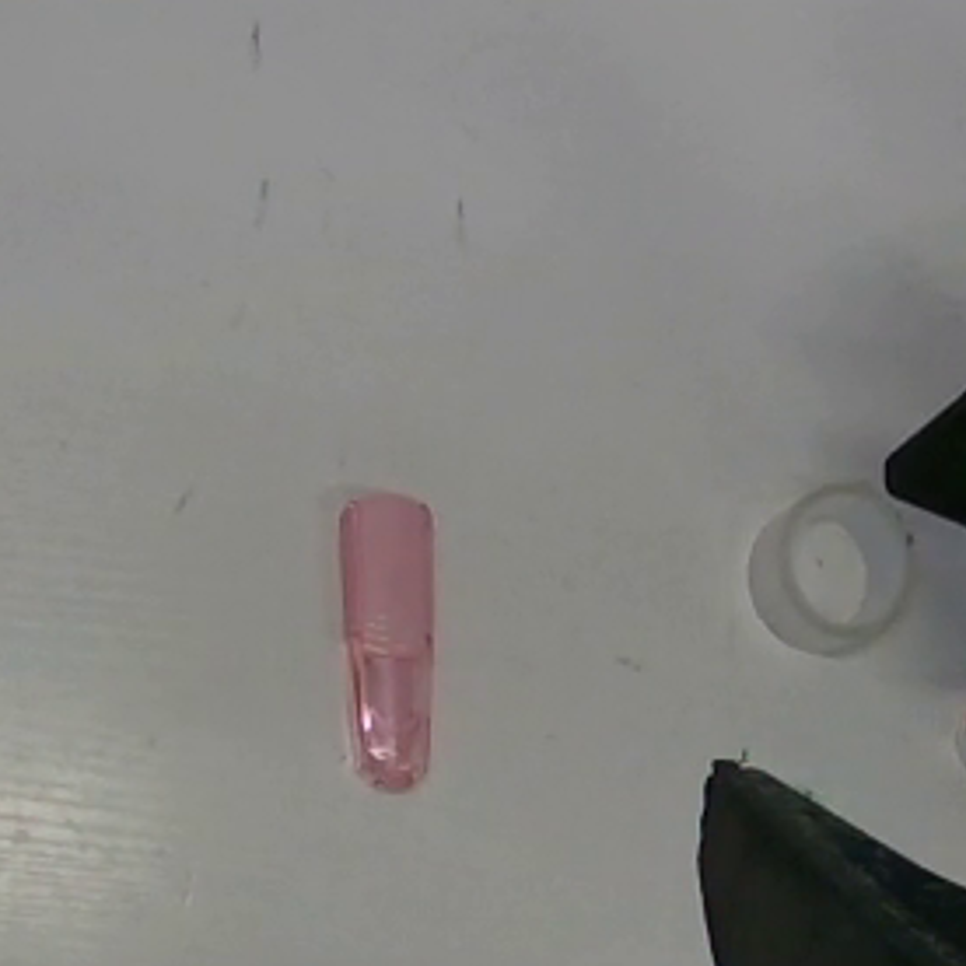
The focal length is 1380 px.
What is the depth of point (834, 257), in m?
0.472
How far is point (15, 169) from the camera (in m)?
0.409
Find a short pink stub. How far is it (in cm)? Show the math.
Position in the image: (386, 533)
Endpoints: (386, 495), (386, 789)
Span in pixels = 789 - 495 = 294 px
True span ≈ 8.5 cm
Depth = focal length · true span / span in pixels = 1380 · 8.5 / 294 = 39.9 cm
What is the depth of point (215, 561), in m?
0.396
